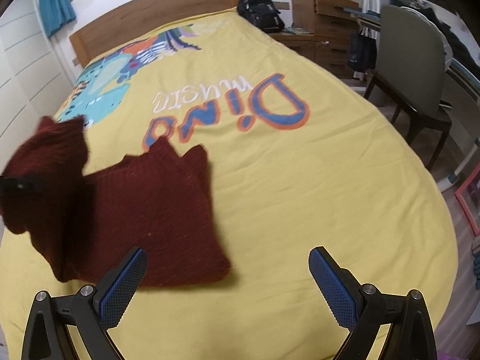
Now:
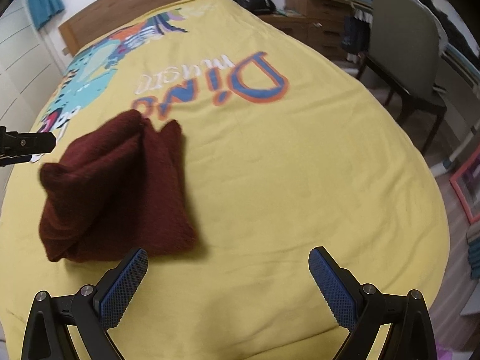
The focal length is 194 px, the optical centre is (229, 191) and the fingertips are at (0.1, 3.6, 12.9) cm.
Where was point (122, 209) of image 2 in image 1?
[149, 236]
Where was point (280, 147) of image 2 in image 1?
[306, 176]
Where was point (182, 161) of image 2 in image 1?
[210, 188]
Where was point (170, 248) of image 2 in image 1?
[203, 278]
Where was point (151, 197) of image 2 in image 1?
[180, 225]
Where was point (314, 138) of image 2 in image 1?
[337, 166]
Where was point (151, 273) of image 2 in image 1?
[181, 302]
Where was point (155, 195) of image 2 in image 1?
[184, 223]
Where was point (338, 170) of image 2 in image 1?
[359, 198]
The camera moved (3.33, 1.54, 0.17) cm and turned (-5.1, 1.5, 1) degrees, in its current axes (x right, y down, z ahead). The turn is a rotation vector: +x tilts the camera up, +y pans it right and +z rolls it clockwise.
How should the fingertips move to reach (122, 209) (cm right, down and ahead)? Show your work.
Same point in image 1: (149, 236)
Lens distortion: too large to triangulate
Estimated depth ≈ 24.0 cm
Right of the camera ≈ -15.0 cm
Down from the camera ≈ 2.5 cm
Offset = (right, down, depth) - fingertips = (-15.0, 2.5, 24.0) - (0.1, 3.6, 12.9) = (-15.1, -1.1, 11.1) cm
Between the fingers? no
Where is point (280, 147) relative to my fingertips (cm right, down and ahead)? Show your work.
Same point in image 1: (306, 176)
Lens distortion: too large to triangulate
Estimated depth ≈ 27.0 cm
Right of the camera ≈ 7.4 cm
Down from the camera ≈ -6.4 cm
Offset = (right, down, depth) - fingertips = (7.4, -6.4, 27.0) - (0.1, 3.6, 12.9) = (7.3, -10.0, 14.1) cm
Between the fingers? no
